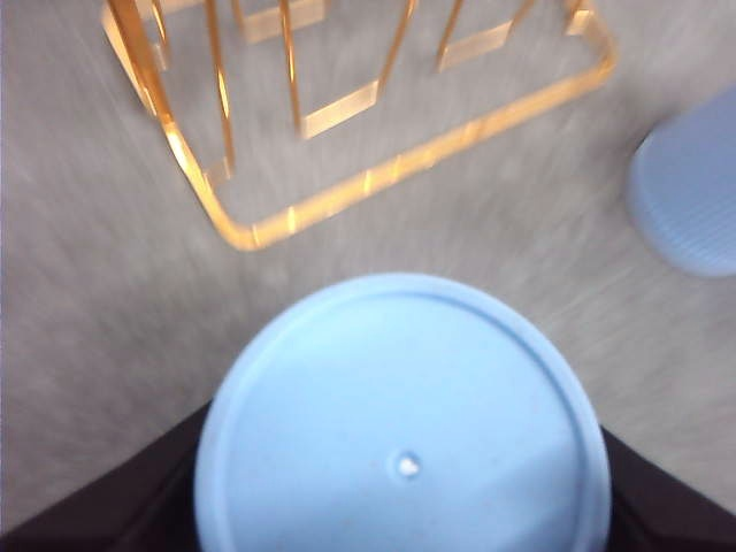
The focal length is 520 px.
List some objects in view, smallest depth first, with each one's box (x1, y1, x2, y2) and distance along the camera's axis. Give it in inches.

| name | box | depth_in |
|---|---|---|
| blue cylindrical object | [194, 275, 611, 552] | 3.3 |
| gold wire rack | [102, 0, 616, 251] | 7.2 |
| blue cylindrical object | [627, 87, 736, 276] | 9.6 |

